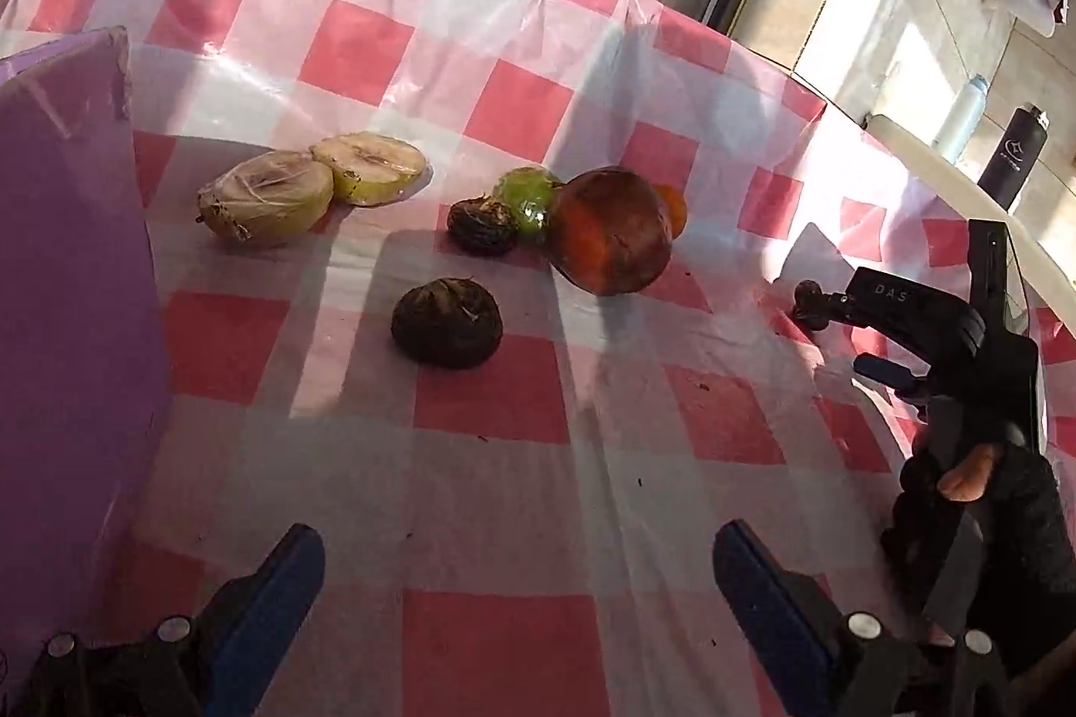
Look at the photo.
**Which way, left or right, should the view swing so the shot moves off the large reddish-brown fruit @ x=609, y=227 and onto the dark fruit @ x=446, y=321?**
left

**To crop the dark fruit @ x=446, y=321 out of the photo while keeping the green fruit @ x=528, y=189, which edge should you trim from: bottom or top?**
bottom

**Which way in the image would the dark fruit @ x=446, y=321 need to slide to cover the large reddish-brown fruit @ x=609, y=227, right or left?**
right

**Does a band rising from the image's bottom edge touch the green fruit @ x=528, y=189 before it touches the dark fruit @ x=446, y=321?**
no

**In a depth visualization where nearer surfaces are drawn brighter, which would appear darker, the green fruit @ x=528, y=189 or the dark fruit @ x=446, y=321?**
the green fruit

